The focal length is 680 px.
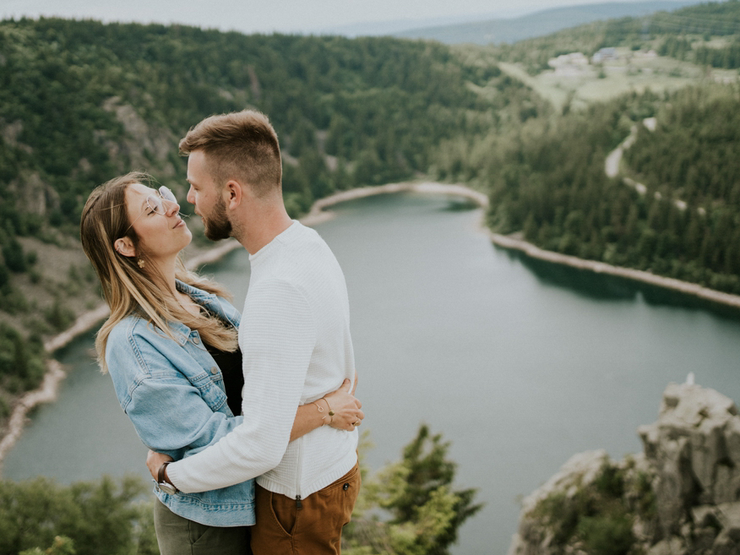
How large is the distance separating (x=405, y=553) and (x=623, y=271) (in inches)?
1679

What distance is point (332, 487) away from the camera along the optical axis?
2.34 m

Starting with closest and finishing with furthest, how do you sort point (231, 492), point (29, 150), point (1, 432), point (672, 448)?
point (231, 492), point (672, 448), point (1, 432), point (29, 150)

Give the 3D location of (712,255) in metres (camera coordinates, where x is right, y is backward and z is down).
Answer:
(22.12, -44.78, -1.44)

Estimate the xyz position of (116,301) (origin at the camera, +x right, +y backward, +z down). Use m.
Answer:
(-0.92, -2.41, 0.09)

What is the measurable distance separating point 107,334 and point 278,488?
2.69 ft

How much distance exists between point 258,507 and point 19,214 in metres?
52.6

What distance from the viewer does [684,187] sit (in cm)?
5163

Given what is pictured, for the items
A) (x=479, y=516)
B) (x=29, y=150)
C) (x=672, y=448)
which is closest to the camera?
(x=672, y=448)

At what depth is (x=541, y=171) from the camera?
68305 millimetres

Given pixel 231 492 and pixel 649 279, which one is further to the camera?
pixel 649 279

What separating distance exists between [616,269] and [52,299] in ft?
129

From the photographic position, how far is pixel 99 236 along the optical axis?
94.4 inches

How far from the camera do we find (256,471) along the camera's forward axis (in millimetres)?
2081

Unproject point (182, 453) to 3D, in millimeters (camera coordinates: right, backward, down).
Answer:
(-624, -2229, 582)

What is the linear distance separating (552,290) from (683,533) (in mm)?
29906

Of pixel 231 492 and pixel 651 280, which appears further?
pixel 651 280

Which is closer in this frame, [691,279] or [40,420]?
[40,420]

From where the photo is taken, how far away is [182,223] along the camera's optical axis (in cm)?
258

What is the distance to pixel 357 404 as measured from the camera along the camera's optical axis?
2.44 metres

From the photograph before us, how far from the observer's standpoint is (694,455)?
1666 centimetres

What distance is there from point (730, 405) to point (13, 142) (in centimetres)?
5562

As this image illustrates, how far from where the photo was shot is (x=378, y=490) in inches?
442
